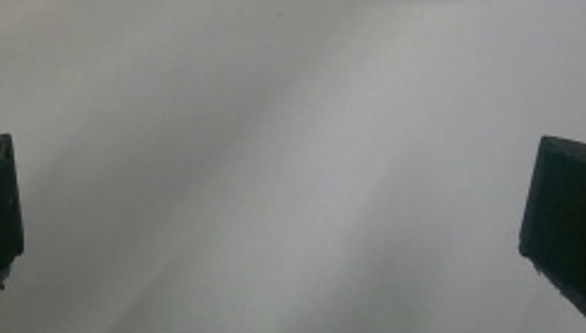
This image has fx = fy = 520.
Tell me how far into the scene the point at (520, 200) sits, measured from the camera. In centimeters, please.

16.2

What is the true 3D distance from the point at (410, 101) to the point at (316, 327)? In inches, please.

3.2

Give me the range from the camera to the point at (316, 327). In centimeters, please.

13.4

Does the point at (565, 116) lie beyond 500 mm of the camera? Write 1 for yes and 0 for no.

0

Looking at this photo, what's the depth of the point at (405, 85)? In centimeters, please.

17.9

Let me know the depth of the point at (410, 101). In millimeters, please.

175

